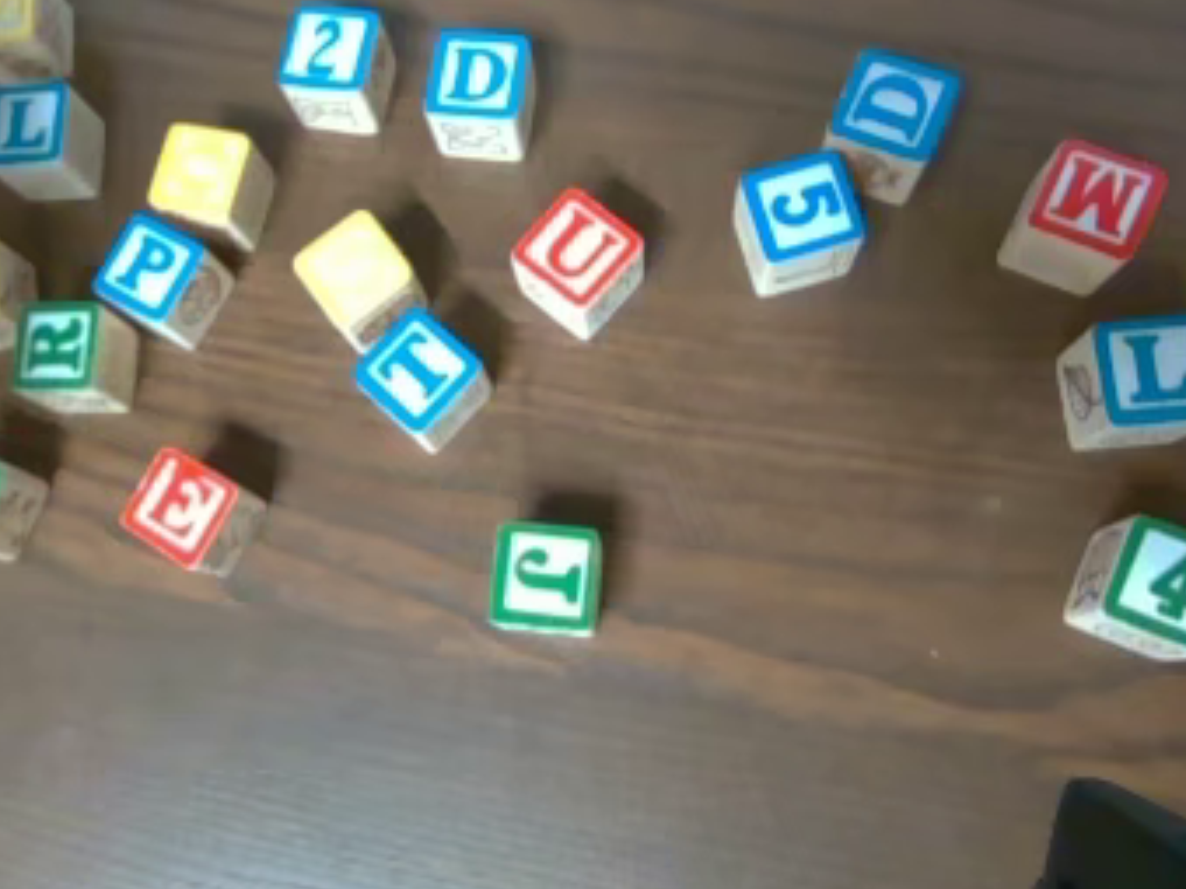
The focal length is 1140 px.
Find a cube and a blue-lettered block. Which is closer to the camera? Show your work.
Cube: pixel (1159, 579), depth ~ 30.0 cm
Blue-lettered block: pixel (40, 124), depth ~ 39.1 cm
Depths: 30.0 < 39.1
Closer: cube
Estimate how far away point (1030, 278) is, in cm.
35.0
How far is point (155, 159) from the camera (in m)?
0.415
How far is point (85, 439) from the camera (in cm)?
40.0
